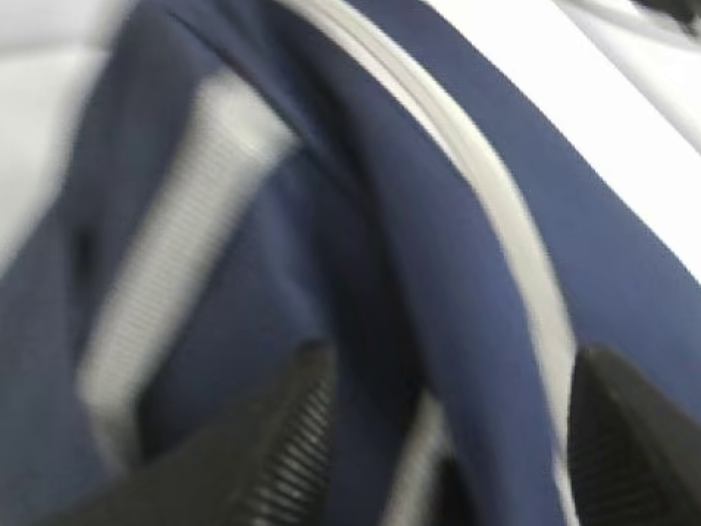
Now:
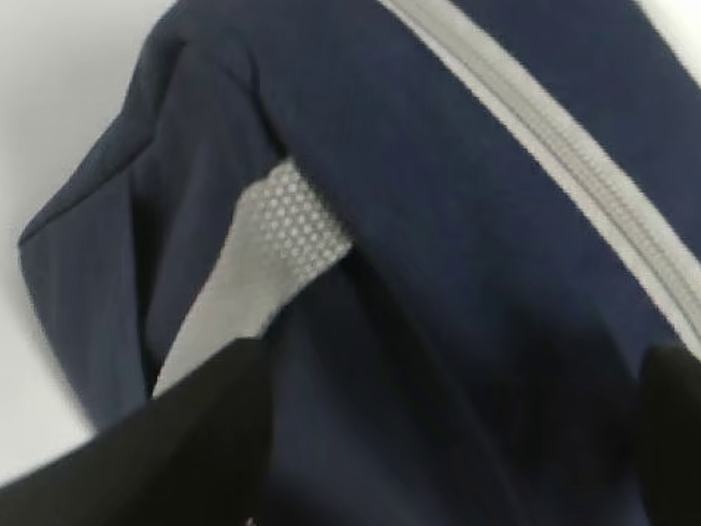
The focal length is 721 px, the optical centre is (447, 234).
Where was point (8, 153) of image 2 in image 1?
out of view
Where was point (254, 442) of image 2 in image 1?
on the gripper
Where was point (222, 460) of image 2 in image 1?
on the gripper
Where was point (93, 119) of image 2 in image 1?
out of view
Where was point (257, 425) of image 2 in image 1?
on the gripper
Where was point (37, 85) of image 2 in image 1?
out of view
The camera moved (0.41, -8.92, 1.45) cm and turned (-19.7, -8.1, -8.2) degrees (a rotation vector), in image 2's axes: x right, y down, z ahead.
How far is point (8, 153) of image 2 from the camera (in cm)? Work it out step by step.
Same point in image 1: out of view, so can't triangulate
Estimated depth ≈ 30.6 cm
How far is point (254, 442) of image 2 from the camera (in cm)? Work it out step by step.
Same point in image 1: it moves with the camera, so can't triangulate
Estimated depth ≈ 10.9 cm
